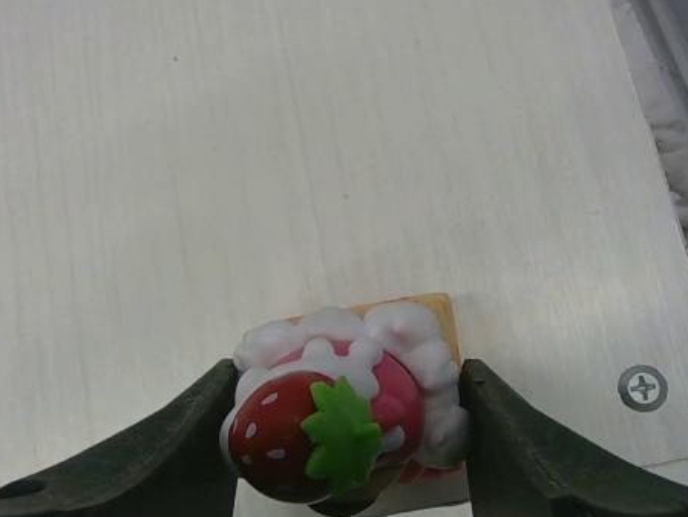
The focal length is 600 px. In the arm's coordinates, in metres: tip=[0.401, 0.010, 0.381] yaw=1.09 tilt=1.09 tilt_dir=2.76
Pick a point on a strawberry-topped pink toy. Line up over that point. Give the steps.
Strawberry-topped pink toy: at (347, 398)
Going straight down, the gripper lands at: (355, 372)
Error right in the picture ~ 0.007 m
Error up in the picture ~ -0.007 m
Picture right, in the arm's axes = (cos(yaw), sin(yaw)) = (cos(1.09), sin(1.09)) = (0.462, 0.887)
Picture up, in the arm's axes = (-sin(yaw), cos(yaw)) = (-0.887, 0.462)
Move = error right * picture right + error up * picture up = 0.007 * (0.462, 0.887) + (-0.007) * (-0.887, 0.462) = (0.009, 0.003) m
Target = tip + move = (0.401, 0.010) + (0.009, 0.003) = (0.410, 0.013) m
Length of the move = sqrt(0.009**2 + 0.003**2) = 0.009 m
Lined up to begin with (within 0.02 m)? 0.009 < 0.02, so yes
